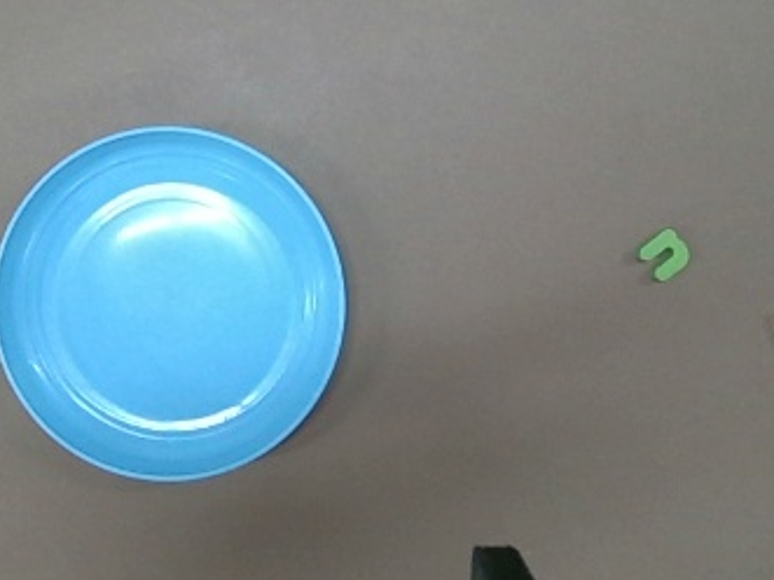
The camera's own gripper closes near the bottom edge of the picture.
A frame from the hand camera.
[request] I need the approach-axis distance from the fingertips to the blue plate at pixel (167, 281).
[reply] 358 millimeters
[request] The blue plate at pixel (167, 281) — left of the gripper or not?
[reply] yes
